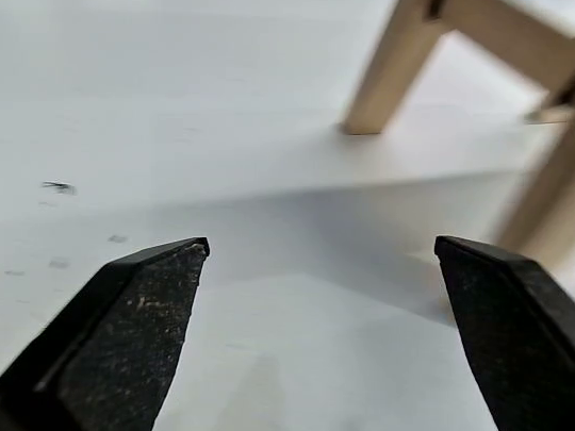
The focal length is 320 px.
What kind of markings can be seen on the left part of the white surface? Small dark scuffs or specks
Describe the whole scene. Two black gripper fingers reach in from the lower corners over a pale, glossy surface with a few dark marks on it. At the upper right stands part of a light wooden frame with legs, some of it blurry. Soft grey shadows fall across the surface.
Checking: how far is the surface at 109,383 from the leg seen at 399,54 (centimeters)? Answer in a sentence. A straight line from the surface at 109,383 to the leg seen at 399,54 would be 23.5 cm long.
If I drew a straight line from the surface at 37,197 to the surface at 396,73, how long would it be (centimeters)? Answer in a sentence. The actual distance between the surface at 37,197 and the surface at 396,73 is close to 24.1 cm.
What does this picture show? It shows a gripper's two black fingers open above a white surface, with part of a light wooden structure at the right.
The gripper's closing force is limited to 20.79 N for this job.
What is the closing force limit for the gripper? The closing force limit is 20.79 N.
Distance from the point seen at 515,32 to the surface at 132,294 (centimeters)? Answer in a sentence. The distance from the surface at 132,294 to the point seen at 515,32 is 19.0 cm.
